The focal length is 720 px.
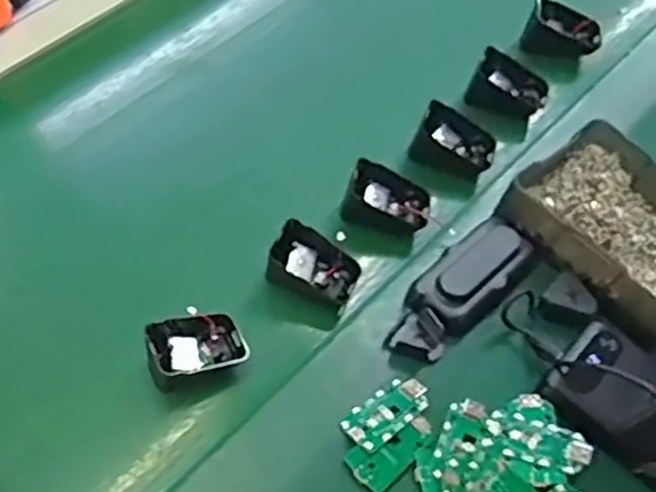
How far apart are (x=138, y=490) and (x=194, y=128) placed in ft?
1.756

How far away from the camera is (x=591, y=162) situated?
651 millimetres

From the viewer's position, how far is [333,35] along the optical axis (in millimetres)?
914

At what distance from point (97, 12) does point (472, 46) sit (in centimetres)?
42.5

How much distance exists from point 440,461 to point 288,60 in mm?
580

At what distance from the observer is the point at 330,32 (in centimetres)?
91.3

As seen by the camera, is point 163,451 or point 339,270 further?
point 339,270

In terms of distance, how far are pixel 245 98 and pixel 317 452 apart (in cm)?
54.3

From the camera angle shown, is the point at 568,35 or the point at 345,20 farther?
the point at 345,20

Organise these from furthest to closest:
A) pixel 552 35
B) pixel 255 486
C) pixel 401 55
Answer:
pixel 401 55
pixel 552 35
pixel 255 486

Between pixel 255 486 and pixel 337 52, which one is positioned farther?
pixel 337 52

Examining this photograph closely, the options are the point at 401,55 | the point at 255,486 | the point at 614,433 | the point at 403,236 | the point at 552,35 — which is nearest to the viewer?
the point at 255,486

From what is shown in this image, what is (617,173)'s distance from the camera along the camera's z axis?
0.648m

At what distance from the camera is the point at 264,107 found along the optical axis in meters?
0.911

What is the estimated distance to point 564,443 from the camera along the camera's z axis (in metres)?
0.509

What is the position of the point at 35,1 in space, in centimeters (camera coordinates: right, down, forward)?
(-30.4, -25.3, 72.2)

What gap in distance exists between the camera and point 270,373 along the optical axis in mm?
508

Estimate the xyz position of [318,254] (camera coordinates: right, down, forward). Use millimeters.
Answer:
(-10, 8, 569)

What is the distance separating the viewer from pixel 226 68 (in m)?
0.898

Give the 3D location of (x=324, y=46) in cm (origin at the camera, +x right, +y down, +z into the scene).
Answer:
(-1.0, -24.2, 91.4)

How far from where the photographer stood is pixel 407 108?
90.6 centimetres

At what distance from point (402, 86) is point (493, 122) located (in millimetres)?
216

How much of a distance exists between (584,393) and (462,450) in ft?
0.303
